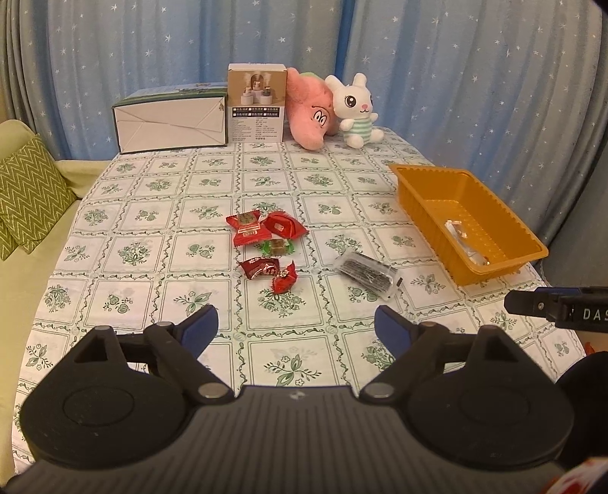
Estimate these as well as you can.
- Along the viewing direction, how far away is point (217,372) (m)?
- Roughly 0.249 m
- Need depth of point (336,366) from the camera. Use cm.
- Roughly 26.5 cm
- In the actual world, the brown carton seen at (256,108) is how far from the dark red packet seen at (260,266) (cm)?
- Roughly 42.3 cm
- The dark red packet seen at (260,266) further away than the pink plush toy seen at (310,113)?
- Nope
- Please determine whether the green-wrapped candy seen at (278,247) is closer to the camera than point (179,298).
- Nope
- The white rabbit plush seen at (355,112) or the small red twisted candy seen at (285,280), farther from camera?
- The white rabbit plush
